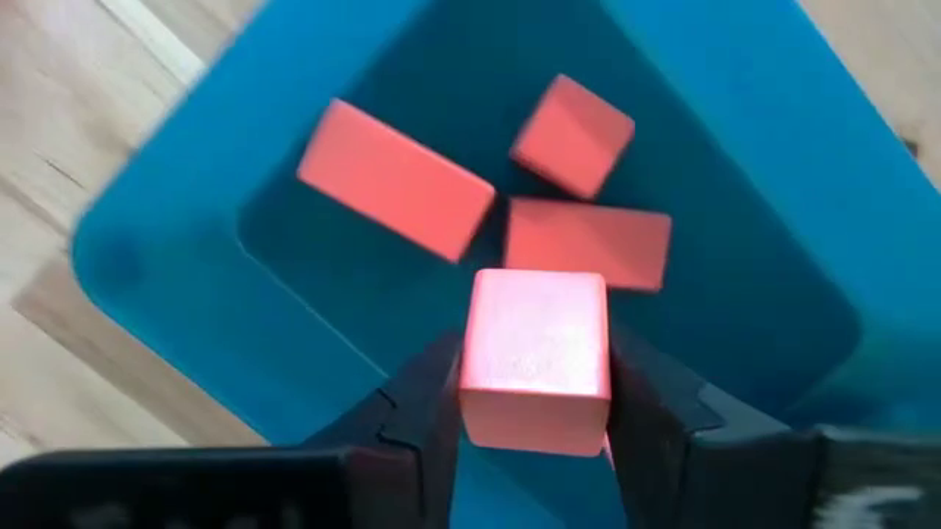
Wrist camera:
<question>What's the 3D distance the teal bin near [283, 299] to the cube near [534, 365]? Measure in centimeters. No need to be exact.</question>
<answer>approximately 14 centimeters</answer>
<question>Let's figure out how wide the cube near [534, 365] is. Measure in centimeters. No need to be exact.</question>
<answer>approximately 3 centimeters</answer>
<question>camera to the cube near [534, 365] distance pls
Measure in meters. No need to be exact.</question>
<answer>approximately 0.09 meters</answer>
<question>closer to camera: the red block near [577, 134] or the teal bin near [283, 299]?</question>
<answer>the red block</answer>
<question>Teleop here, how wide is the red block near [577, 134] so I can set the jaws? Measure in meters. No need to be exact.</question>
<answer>approximately 0.03 meters</answer>
